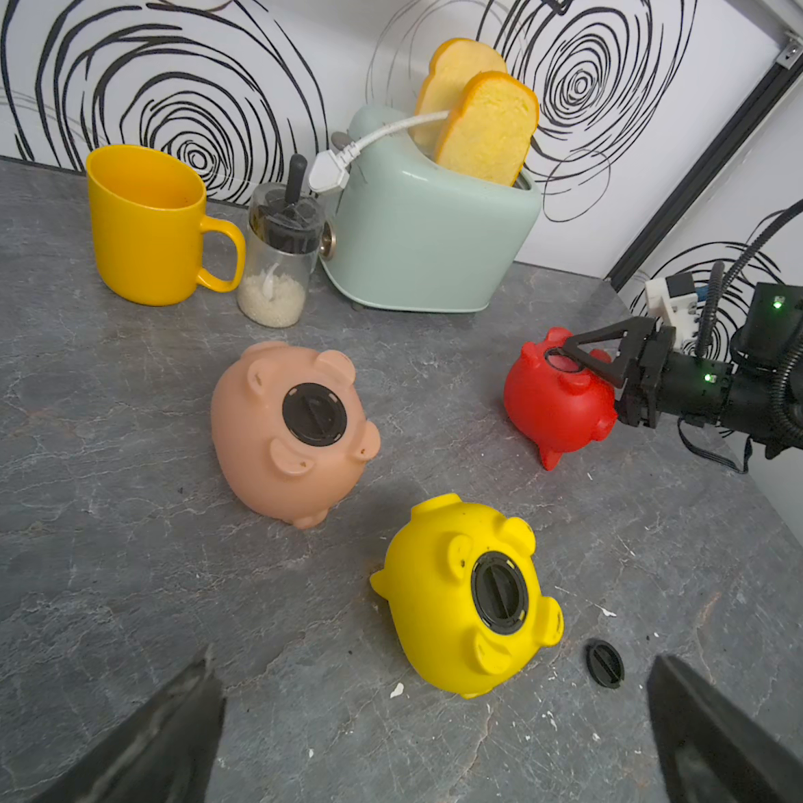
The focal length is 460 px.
Q1. If a tracker's offset is estimated x minus true x (rightward positive), and it put the estimate on the yellow piggy bank at (475, 617) when the truth was the pink piggy bank at (297, 440), is the offset negative or positive?
A1. positive

Q2. Always grabbing the leftmost remaining item in view, which of the yellow piggy bank at (475, 617) or the pink piggy bank at (297, 440) gets picked second?
A2. the yellow piggy bank

